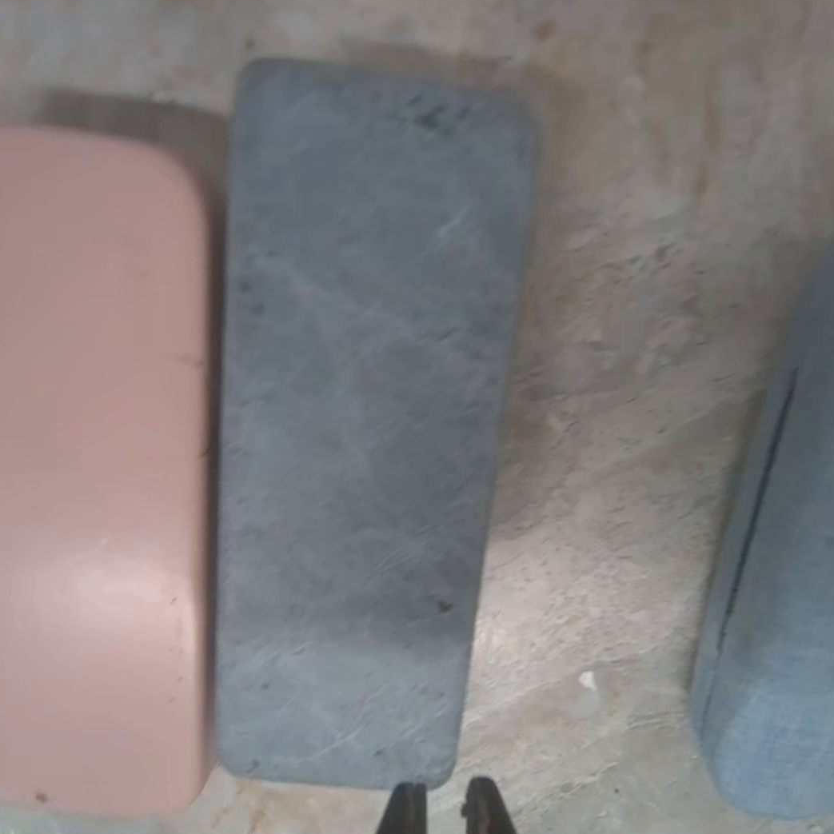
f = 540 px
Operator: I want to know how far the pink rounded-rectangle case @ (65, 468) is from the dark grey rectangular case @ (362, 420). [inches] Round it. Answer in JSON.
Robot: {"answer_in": 3}
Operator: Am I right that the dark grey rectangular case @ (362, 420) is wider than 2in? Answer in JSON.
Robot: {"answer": true}
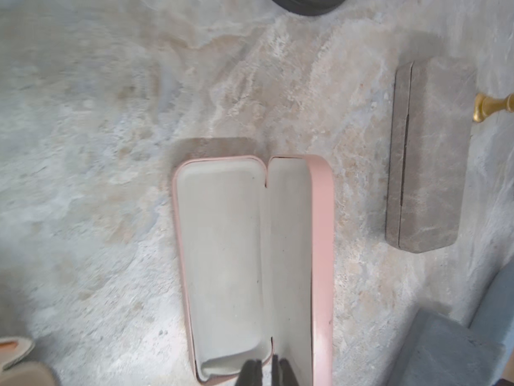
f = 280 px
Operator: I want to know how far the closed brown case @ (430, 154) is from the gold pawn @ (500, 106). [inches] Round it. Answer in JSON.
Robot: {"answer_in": 5}
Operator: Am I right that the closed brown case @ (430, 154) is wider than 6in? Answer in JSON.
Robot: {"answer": false}
